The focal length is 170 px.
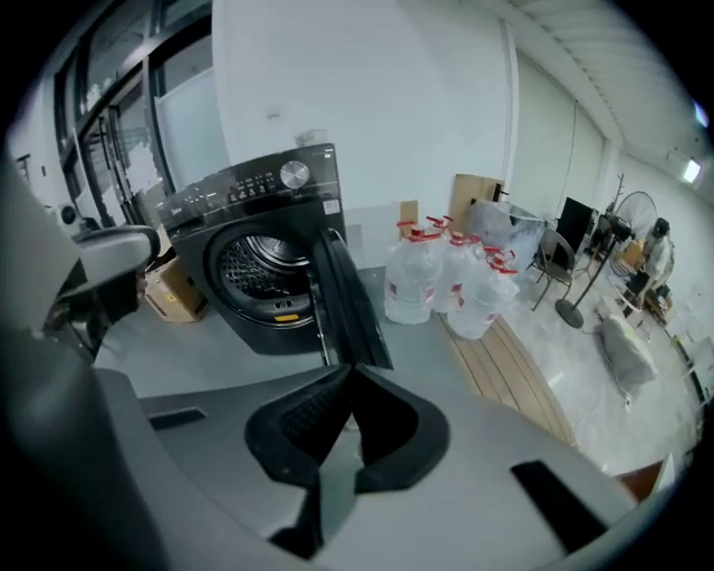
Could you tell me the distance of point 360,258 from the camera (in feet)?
4.254

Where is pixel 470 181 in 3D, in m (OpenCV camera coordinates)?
(0.968, -0.873, 1.178)

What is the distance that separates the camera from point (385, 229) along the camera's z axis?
1177mm

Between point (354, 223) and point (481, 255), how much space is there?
2.690ft

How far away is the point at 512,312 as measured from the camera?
103.6 cm

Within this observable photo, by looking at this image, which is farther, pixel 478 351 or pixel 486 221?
pixel 486 221

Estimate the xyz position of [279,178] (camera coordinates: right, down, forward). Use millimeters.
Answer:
(-190, -247, 347)

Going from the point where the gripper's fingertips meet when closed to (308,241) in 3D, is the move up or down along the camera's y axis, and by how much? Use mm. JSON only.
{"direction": "up", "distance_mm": 168}

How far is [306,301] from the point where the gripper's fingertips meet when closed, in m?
0.620

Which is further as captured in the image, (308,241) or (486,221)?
(486,221)

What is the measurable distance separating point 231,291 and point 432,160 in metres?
1.539

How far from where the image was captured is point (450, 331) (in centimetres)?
93.3

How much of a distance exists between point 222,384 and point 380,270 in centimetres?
129.9

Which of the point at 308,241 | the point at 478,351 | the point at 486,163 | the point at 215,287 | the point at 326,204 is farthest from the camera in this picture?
the point at 486,163

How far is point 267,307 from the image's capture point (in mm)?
673

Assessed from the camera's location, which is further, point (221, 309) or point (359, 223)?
point (359, 223)

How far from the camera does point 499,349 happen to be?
0.817m

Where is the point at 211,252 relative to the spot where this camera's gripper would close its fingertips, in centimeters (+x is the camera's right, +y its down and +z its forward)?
(-46.1, -14.6, 32.6)

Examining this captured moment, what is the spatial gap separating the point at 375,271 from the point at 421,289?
1.962 ft

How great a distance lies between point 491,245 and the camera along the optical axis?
109.3 cm

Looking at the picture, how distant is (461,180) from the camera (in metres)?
1.177

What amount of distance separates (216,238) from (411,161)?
130.9 cm

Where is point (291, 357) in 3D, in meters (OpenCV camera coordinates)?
(-0.359, 0.407, 0.827)

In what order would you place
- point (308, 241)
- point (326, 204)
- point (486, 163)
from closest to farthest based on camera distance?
point (326, 204)
point (308, 241)
point (486, 163)

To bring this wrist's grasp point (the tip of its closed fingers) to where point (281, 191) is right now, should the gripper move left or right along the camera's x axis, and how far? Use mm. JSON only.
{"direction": "left", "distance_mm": 182}

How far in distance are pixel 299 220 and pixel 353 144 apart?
3.170 feet

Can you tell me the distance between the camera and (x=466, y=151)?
1026mm
